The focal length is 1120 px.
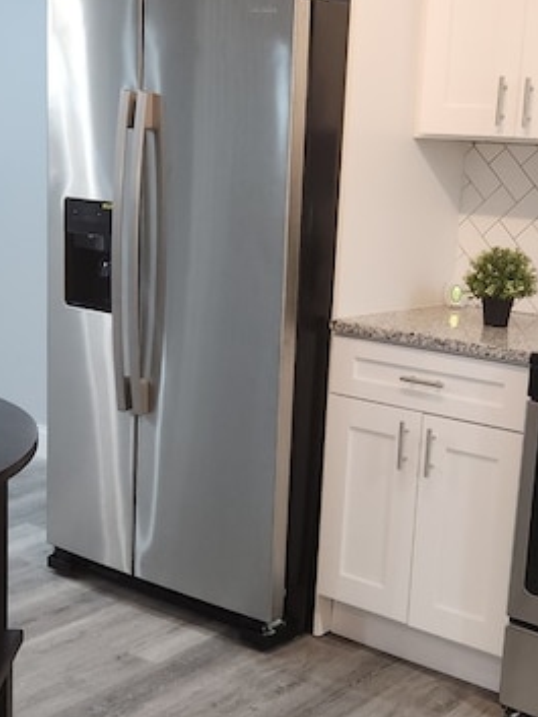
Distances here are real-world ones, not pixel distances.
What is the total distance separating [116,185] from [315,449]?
36.6 inches

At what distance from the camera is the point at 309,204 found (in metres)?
2.95

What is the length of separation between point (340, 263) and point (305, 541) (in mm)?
797

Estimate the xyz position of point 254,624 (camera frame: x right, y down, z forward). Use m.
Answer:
(-0.04, 0.74, 3.15)

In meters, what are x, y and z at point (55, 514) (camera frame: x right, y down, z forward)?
(-0.67, 0.49, 3.56)

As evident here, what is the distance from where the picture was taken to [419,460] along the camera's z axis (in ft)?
9.62

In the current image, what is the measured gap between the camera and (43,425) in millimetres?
4808

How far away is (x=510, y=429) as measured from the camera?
274cm

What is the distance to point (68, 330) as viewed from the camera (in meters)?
3.39

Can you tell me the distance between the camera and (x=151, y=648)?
123 inches

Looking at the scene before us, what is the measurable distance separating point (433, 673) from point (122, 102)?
5.84ft

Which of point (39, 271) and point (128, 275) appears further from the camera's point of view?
point (39, 271)

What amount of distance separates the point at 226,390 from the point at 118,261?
48 centimetres

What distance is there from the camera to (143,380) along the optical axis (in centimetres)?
321

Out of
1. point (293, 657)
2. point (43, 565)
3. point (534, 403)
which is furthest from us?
point (43, 565)

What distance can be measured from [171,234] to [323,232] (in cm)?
43

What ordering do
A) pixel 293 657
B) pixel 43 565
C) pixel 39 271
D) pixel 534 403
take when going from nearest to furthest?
pixel 534 403 → pixel 293 657 → pixel 43 565 → pixel 39 271

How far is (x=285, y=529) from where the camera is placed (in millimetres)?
3105

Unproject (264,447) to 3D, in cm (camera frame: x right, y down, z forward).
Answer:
(-1, 24, 302)

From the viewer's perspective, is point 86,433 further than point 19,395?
No

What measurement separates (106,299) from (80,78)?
0.64 meters

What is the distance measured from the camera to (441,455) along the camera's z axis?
2.89 m
